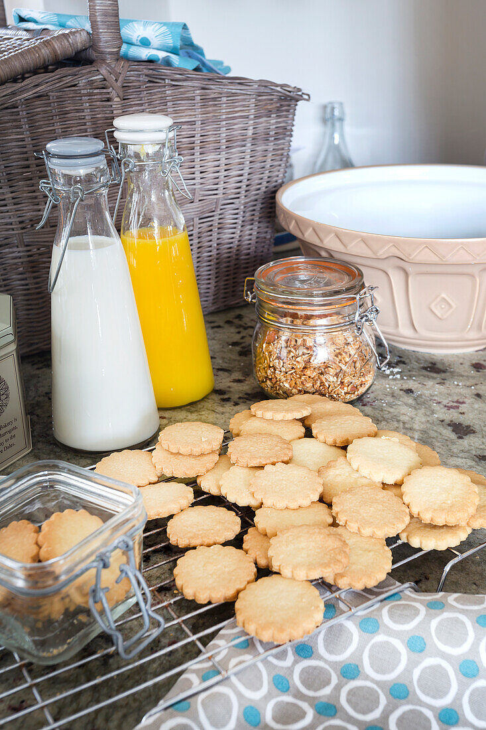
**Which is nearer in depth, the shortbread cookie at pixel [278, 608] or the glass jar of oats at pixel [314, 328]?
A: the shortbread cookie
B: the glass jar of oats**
A

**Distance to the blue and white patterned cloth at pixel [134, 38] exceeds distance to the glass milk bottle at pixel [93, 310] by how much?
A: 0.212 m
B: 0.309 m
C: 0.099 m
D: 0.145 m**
D

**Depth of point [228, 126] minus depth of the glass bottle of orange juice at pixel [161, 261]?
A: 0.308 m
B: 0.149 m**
B

